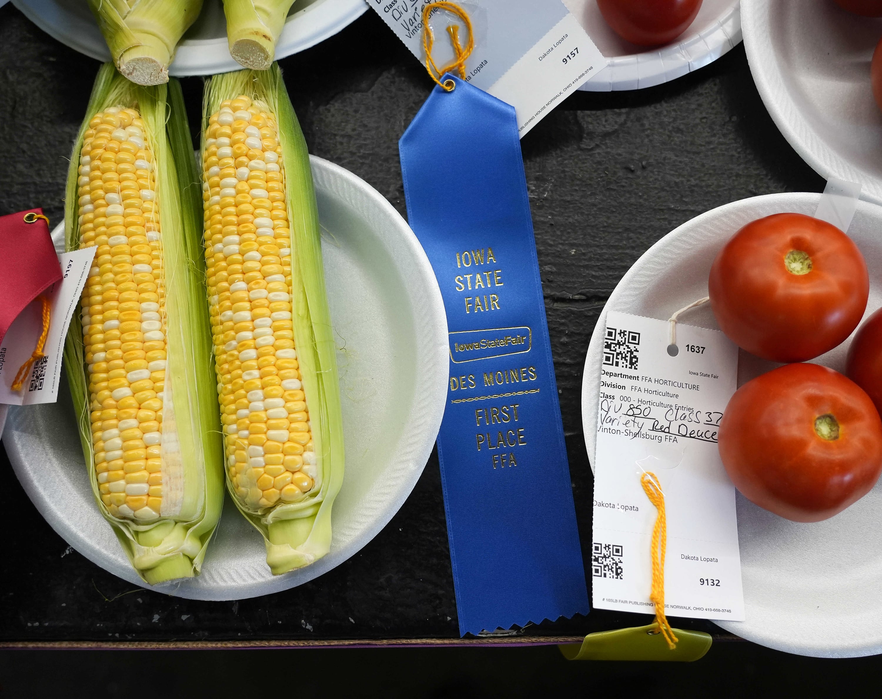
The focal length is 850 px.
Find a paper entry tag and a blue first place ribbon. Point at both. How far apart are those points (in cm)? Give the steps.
Paper entry tag: pixel (683, 463), depth ~ 38.9 cm
Blue first place ribbon: pixel (491, 369), depth ~ 41.8 cm
Gap across the image ~ 9.6 cm
Depth gap = 41.8 - 38.9 = 2.9 cm
Total distance = sqrt(gap across the image**2 + depth gap**2) = sqrt(9.6**2 + 2.9**2) = 10.0 cm
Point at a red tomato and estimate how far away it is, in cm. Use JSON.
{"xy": [788, 288], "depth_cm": 35.4}
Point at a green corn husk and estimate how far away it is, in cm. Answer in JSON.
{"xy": [181, 335], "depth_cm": 38.1}
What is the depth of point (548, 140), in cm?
44.0
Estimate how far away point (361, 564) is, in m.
0.415
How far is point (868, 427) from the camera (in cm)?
34.9
